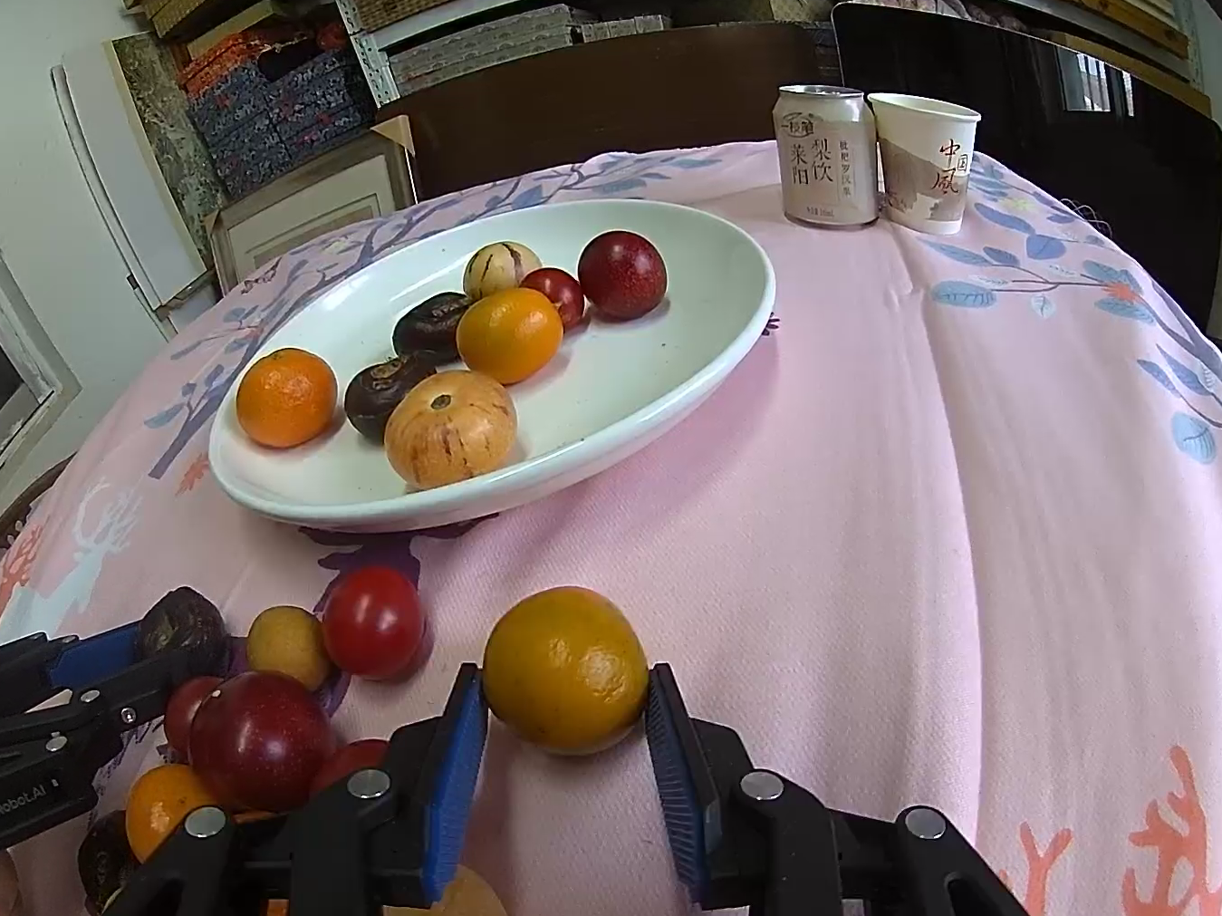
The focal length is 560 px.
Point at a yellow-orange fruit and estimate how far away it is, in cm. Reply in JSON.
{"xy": [564, 669], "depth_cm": 10.7}
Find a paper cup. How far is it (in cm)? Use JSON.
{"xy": [925, 161], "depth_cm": 21.5}
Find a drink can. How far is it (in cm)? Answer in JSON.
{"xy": [828, 157], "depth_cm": 24.1}
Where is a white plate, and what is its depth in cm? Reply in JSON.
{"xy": [657, 412], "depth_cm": 14.2}
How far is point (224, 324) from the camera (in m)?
0.449
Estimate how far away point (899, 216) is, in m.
0.260
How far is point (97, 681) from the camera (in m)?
0.116
